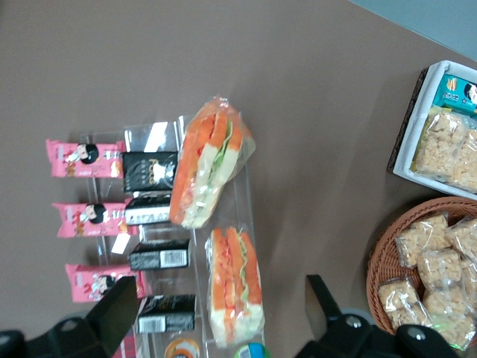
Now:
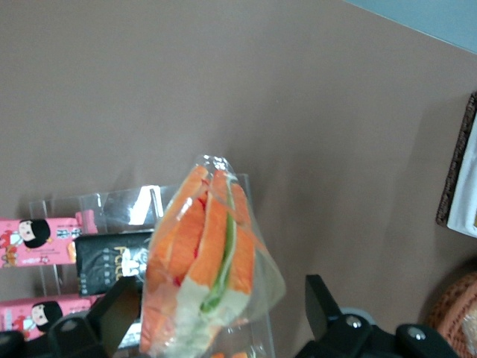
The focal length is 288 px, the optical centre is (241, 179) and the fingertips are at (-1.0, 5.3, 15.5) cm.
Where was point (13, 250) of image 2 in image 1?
[72, 165]
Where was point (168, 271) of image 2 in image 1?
[195, 145]
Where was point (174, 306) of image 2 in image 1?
[195, 170]
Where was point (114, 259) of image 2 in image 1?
[148, 168]
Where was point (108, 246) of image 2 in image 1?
[144, 158]
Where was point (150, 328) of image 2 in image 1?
[179, 192]
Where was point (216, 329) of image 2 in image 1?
[218, 186]
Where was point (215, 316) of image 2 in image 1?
[219, 173]
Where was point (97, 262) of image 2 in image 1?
[136, 168]
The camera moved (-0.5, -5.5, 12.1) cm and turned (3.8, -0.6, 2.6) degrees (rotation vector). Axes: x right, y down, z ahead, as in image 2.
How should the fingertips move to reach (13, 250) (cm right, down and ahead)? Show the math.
In image 1: (72, 165)
Lens distortion: small
Without the rotation = (72, 165) rotated by (-3.8, 0.6, -2.6) degrees = (76, 192)
Shift in x = 76 − 13 = 63 px
Pixels from centre = 76 − 241 = -165 px
Depth = (focal length × move right − pixels from centre × move ahead) ÷ shift = (288 × (-0.5) − (-165) × 12.1) ÷ 63 = (-144 − (-1996.5)) ÷ 63 = 1852.5 ÷ 63 = 29.4 cm
Right of the camera ≈ -23.6 cm
Down from the camera ≈ 7.4 cm
Offset = (right, down, depth) − fingertips = (-23.6, 7.4, 29.4) − (-1.0, 5.3, 15.5) = (-22.6, 2.1, 13.9) cm
Is that point where the fingertips would close? no
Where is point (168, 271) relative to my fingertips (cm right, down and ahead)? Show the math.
In image 1: (195, 145)
Lens distortion: small
Without the rotation = (195, 145) rotated by (-3.8, 0.6, -2.6) degrees = (197, 166)
Shift in y = 166 − 271 = -105 px
Pixels from centre = 166 − 179 = -13 px
Depth = (focal length × move down − pixels from centre × move ahead) ÷ shift = (288 × (-5.5) − (-13) × 12.1) ÷ (-105) = (-1584 − (-157.3)) ÷ (-105) = -1426.7 ÷ (-105) = 13.6 cm
Right of the camera = (x − centre x) × depth ÷ focal length = (168 − 241) × 13.6 ÷ 288 = -3.4 cm
Down from the camera = (y − centre y) × depth ÷ focal length = (271 − 179) × 13.6 ÷ 288 = 4.3 cm
Offset = (right, down, depth) − fingertips = (-3.4, 4.3, 13.6) − (-1.0, 5.3, 15.5) = (-2.4, -1.0, -1.9) cm
Is that point where the fingertips would close? maybe
